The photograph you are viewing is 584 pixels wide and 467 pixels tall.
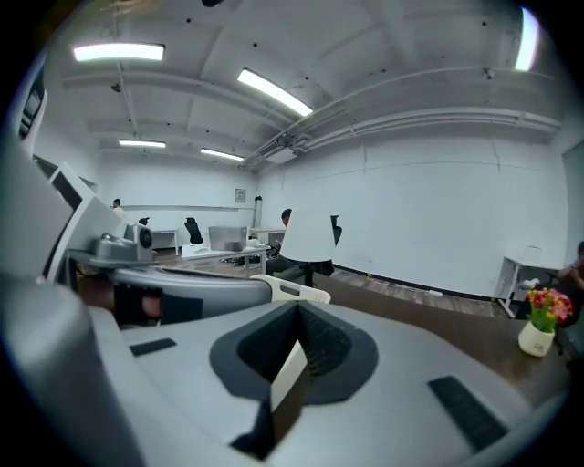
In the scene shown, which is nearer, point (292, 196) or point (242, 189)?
point (292, 196)

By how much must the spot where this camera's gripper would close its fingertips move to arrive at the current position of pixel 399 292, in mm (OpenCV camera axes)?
(1594, 902, 1680)

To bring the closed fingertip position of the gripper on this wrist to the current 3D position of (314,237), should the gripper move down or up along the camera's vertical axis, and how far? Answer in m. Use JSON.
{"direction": "up", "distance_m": 0.036}

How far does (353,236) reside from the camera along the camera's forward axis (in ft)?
8.73

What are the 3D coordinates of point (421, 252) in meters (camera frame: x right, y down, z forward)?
(2.001, 0.330, 1.798)

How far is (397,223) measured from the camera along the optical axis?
2073 mm

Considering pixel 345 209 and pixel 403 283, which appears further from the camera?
pixel 345 209

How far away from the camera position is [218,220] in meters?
4.53

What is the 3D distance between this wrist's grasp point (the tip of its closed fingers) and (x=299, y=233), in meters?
0.34

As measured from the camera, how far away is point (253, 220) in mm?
5443

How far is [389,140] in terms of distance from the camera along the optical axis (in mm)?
2030

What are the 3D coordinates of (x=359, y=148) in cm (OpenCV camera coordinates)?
(125.7, -175.6, 247.5)

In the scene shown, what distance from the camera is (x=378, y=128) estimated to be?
70.13 inches

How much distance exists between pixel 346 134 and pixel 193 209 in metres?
4.83

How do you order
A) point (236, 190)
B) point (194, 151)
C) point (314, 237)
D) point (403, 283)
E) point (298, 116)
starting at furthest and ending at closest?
point (236, 190) → point (194, 151) → point (298, 116) → point (403, 283) → point (314, 237)

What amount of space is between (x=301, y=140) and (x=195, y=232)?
3.82 metres

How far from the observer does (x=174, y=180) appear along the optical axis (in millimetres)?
3332

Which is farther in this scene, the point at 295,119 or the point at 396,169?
the point at 295,119

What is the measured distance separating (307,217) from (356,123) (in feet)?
8.17

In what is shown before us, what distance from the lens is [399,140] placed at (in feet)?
6.23

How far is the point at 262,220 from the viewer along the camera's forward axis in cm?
508.8

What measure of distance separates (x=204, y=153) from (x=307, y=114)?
3.70 m

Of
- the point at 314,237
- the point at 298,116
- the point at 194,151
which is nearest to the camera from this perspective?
the point at 314,237

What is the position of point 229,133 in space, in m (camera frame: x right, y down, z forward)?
(-1.897, -2.698, 3.046)

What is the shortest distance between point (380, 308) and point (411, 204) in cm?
226.1

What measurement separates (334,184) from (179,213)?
469.3cm

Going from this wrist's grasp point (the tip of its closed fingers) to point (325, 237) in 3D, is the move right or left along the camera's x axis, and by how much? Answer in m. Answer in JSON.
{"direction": "right", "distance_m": 0.092}
